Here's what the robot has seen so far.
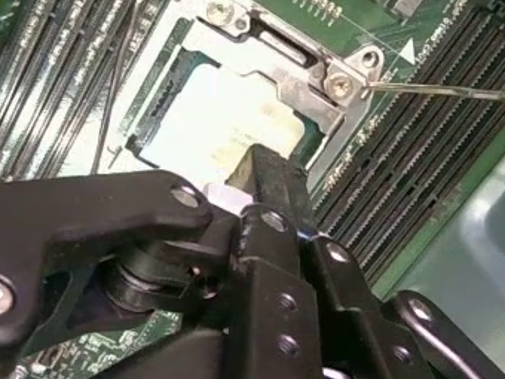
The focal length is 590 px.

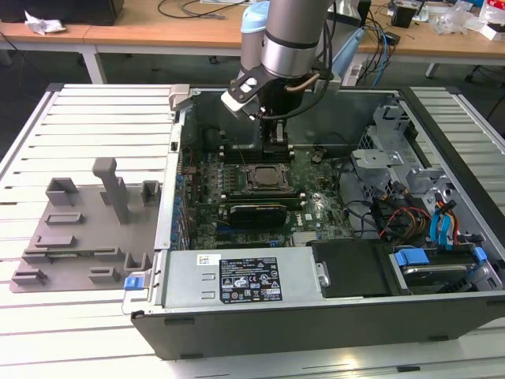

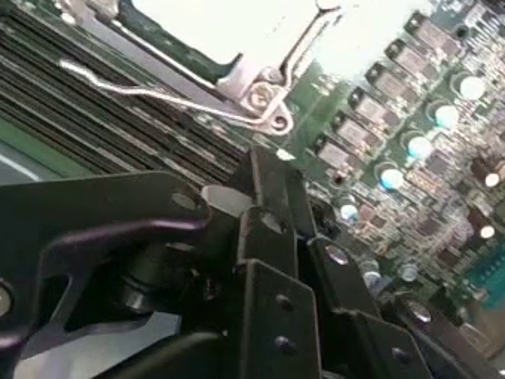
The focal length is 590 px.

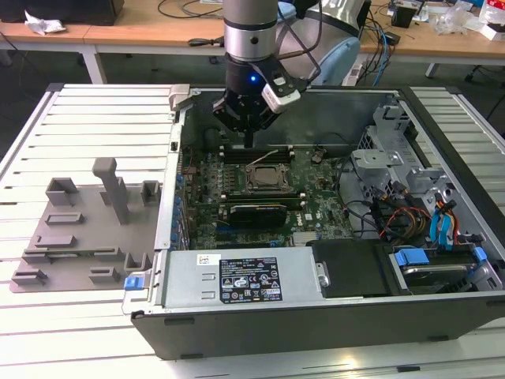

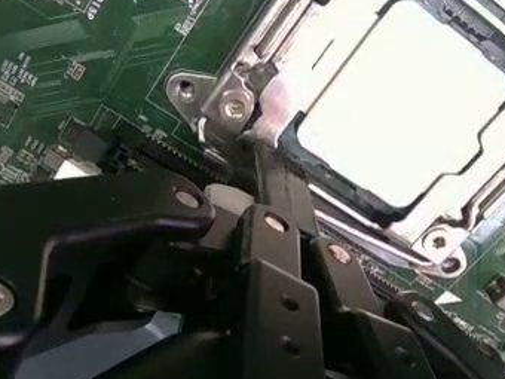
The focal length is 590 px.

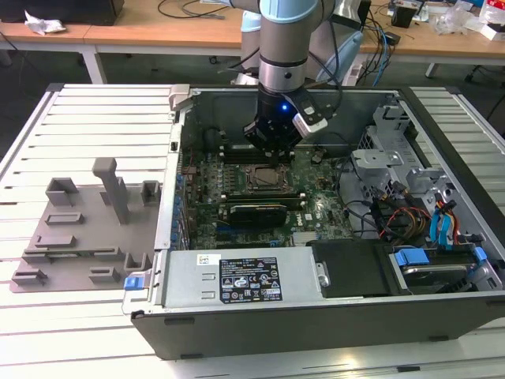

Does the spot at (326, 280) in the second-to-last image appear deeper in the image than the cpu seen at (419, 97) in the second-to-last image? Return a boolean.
False
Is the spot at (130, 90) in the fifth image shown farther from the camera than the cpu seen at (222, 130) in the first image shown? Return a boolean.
False
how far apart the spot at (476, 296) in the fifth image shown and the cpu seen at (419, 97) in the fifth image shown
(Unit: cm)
7.4 centimeters
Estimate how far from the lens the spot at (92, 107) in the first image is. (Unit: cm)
20.2 centimeters
